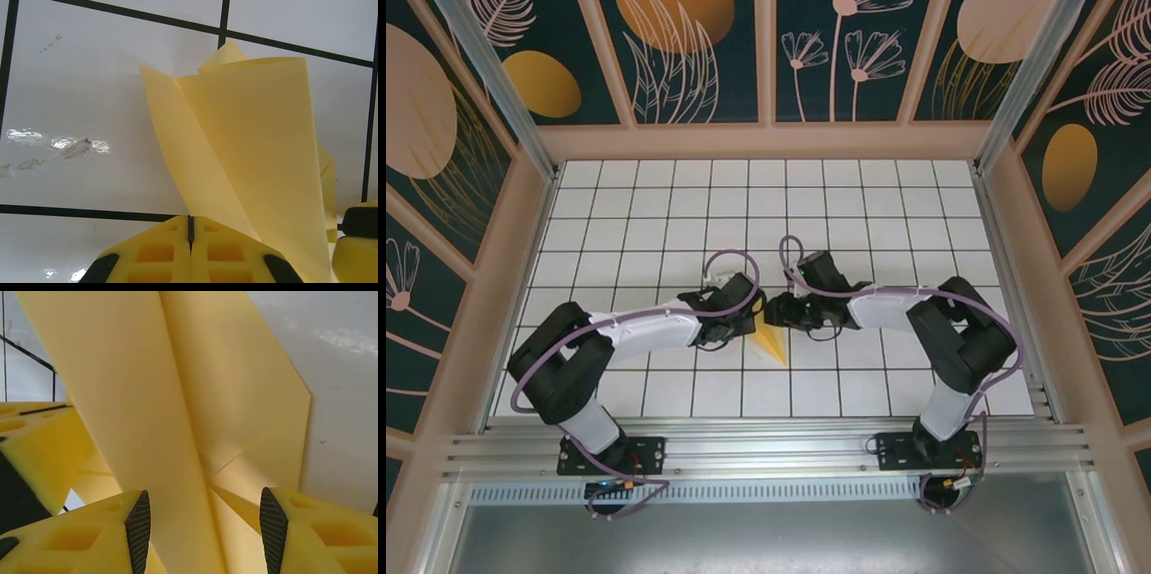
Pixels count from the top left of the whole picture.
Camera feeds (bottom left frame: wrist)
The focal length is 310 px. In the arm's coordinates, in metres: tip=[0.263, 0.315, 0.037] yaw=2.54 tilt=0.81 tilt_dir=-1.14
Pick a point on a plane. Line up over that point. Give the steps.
Plane: at (183, 356)
Where the gripper would land: (251, 481)
Offset right in the image ≈ -0.031 m
Offset up in the image ≈ 0.045 m
Image right, in the arm's axes = (cos(yaw), sin(yaw)) = (cos(2.54), sin(2.54)) = (-0.824, 0.566)
Image up, in the arm's axes = (-sin(yaw), cos(yaw)) = (-0.566, -0.824)
Move = offset right × image right + offset up × image up = -0.031 × (-0.824, 0.566) + 0.045 × (-0.566, -0.824) = (0.000, -0.055) m
Goal = tip + move = (0.263, 0.315) + (0.000, -0.055) = (0.263, 0.260) m
Distance to move = √(0.000² + (-0.055)²) = 0.055 m
Lined up before the move (within 0.02 m)? 0.055 ≥ 0.02, so no
